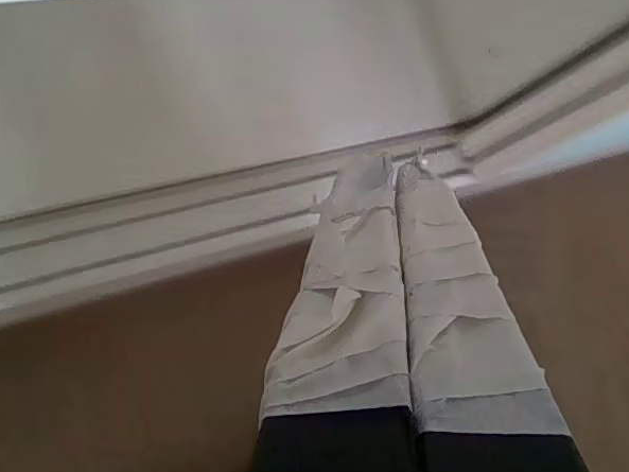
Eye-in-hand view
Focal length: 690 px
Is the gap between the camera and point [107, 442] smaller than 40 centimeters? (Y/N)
N
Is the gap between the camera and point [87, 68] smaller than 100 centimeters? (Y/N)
Y
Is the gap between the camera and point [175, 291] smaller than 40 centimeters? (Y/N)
N
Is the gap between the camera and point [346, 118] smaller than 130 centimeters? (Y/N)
Y
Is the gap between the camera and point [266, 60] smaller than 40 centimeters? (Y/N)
N
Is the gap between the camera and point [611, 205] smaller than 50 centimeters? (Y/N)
N
